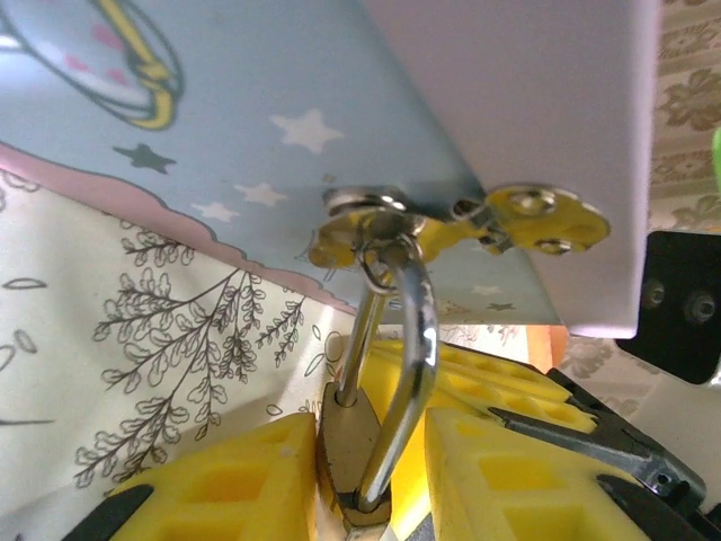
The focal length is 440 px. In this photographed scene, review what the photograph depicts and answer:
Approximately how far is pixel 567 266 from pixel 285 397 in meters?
0.070

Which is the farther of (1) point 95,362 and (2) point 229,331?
(2) point 229,331

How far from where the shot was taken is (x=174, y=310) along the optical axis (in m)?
0.081

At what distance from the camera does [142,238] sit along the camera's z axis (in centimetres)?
7.7

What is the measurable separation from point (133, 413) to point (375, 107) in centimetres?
6.4

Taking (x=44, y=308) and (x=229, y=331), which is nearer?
(x=44, y=308)

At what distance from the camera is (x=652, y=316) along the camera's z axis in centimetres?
14.0

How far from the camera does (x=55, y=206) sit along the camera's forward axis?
65mm

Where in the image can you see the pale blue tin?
(227, 135)

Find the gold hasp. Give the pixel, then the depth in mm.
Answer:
[530,220], 57 mm

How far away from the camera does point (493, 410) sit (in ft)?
0.336

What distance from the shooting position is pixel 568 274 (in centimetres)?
7.7

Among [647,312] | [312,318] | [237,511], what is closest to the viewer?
[237,511]

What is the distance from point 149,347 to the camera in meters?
0.077

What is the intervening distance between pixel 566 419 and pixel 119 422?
104 mm

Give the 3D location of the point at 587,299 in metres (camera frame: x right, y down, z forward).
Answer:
(0.045, 0.006, 0.087)

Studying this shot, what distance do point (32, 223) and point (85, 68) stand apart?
1.22 inches

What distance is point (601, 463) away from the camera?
0.221 feet

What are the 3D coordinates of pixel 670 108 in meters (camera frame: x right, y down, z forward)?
(0.351, -0.186, 0.497)

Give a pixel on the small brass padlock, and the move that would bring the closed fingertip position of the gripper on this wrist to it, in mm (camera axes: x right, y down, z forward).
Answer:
(352, 452), offset (-4, 4, -1)
